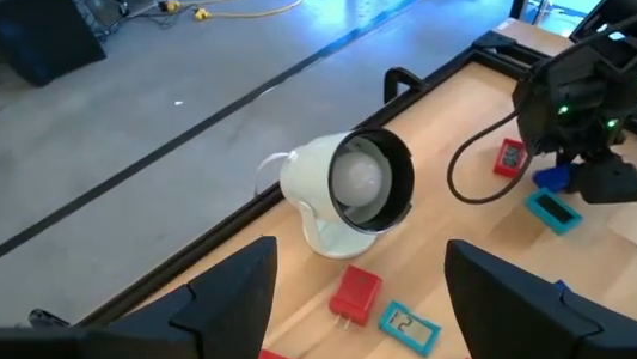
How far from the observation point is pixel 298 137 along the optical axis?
189.7cm

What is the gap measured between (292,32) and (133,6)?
4.297ft

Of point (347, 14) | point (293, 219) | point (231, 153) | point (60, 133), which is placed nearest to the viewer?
point (293, 219)

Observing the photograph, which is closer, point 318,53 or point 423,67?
point 423,67

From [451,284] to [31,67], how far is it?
2.901m

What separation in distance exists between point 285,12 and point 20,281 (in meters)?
2.168

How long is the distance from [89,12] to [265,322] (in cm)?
313.0

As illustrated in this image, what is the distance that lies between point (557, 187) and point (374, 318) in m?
0.313

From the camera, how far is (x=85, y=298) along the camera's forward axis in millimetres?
1450

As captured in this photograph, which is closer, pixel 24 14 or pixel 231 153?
pixel 231 153

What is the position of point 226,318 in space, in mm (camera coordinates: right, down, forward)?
(-16, 25, 68)

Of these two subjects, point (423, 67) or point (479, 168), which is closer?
point (479, 168)

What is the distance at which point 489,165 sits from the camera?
58.1 cm

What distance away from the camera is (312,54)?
234.5 cm

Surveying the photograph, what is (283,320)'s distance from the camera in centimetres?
46.4

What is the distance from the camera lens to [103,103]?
7.326ft

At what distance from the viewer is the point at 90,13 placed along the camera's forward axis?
102.33 inches

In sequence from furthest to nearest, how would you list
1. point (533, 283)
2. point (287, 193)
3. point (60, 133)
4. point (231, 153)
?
point (60, 133)
point (231, 153)
point (287, 193)
point (533, 283)

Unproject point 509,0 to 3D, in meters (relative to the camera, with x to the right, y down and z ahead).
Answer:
(1.262, -1.178, 2.536)

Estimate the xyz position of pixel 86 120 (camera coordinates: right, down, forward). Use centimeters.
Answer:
(-128.2, -32.6, 214.9)

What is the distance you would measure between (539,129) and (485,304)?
41.3cm

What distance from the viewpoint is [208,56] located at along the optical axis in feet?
7.978

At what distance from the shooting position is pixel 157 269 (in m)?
0.506
